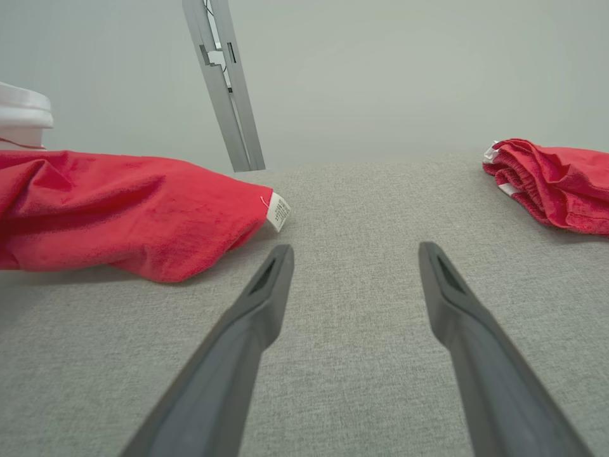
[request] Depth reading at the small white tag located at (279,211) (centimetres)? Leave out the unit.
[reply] 27.4
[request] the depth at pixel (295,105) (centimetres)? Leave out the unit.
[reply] 67.0
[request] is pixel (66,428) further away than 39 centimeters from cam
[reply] No
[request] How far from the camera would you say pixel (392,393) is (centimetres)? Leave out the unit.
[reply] 16.6
